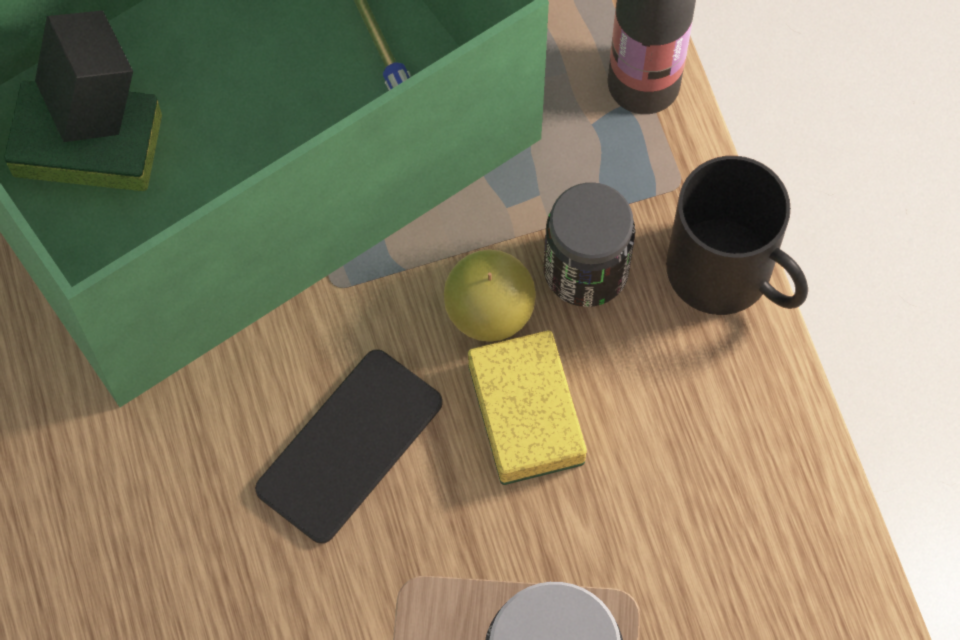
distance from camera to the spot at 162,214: 5.6 feet
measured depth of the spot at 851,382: 7.7 feet
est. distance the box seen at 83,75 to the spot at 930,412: 3.6 feet
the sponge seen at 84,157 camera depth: 5.6 feet
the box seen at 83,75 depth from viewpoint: 5.4 feet
